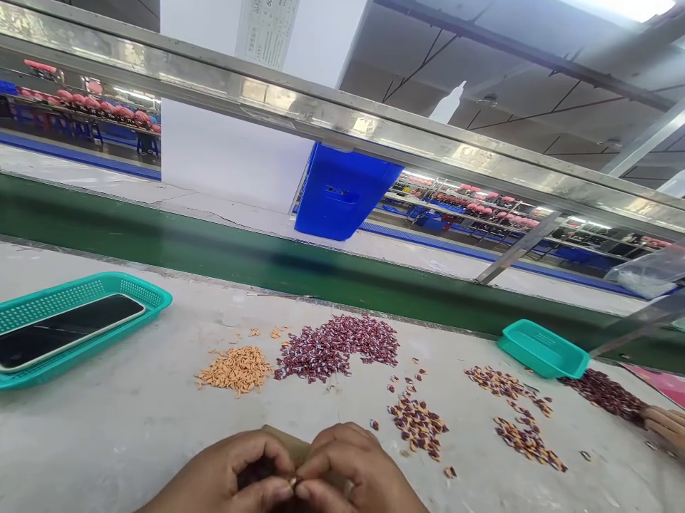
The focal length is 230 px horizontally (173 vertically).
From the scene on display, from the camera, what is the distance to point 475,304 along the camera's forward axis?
0.92 m

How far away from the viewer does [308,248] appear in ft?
2.78

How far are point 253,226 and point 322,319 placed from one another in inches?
23.67

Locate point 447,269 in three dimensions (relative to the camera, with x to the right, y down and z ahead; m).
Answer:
(0.489, 0.081, 1.180)

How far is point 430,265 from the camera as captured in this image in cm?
115.0

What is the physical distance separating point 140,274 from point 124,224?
0.37 meters

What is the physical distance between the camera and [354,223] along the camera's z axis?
3.365 feet

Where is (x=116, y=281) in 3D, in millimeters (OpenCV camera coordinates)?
(-407, 59, 349)

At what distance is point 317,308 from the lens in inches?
20.83

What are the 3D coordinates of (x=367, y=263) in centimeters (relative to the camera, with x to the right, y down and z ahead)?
(9.0, 3.7, 92.1)

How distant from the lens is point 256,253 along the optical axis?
2.226 feet

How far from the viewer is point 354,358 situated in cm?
43.4

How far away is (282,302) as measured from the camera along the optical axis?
50.5 centimetres

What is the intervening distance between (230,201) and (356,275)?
0.85 m

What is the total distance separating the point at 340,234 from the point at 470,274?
691mm

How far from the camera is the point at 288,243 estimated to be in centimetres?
83.4

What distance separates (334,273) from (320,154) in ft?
1.79

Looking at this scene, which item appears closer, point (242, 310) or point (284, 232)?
point (242, 310)

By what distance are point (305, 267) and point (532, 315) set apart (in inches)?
37.36
